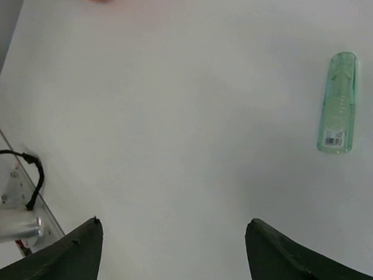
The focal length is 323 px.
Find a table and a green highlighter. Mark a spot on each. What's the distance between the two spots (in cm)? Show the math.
Table: at (182, 100), depth ≈ 37.8 cm
Green highlighter: at (339, 102), depth ≈ 27.3 cm
Difference across the image ≈ 13.5 cm
Depth difference = 37.8 − 27.3 = 10.5 cm
Distance = √(difference across the image² + depth difference²) = √(13.5² + 10.5²) = 17.1 cm
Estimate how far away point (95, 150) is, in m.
0.476
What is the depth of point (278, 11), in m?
0.307
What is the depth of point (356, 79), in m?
0.269
